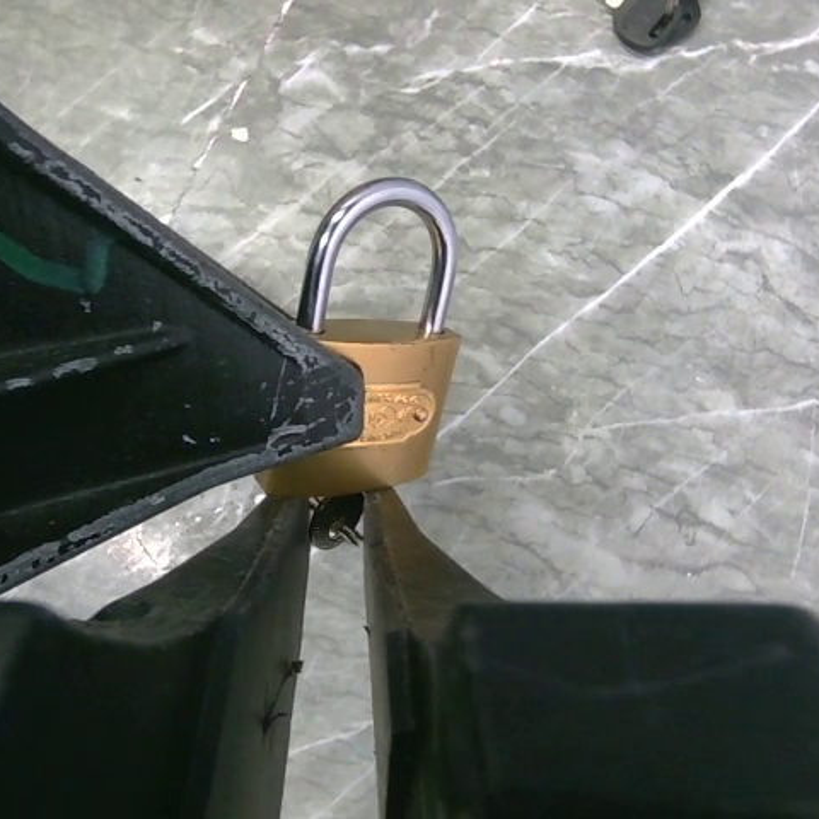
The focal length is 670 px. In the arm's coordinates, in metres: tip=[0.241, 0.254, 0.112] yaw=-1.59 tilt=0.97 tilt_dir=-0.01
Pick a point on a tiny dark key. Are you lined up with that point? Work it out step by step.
Tiny dark key: at (333, 524)
Spot straight below the gripper: (334, 489)
Error right in the picture ~ 0.000 m
Error up in the picture ~ -0.007 m
Picture right, in the arm's axes = (cos(yaw), sin(yaw)) = (cos(-1.59), sin(-1.59)) = (-0.019, -1.000)
Picture up, in the arm's axes = (-sin(yaw), cos(yaw)) = (1.000, -0.019)
Move = error right * picture right + error up * picture up = 0.000 * (-0.019, -1.000) + (-0.007) * (1.000, -0.019) = (-0.007, 0.000) m
New position = tip + move = (0.241, 0.254) + (-0.007, 0.000) = (0.234, 0.254) m
Distance to move = sqrt((-0.007)**2 + 0.000**2) = 0.007 m
Lined up (within 0.02 m)? 0.007 < 0.02, so yes
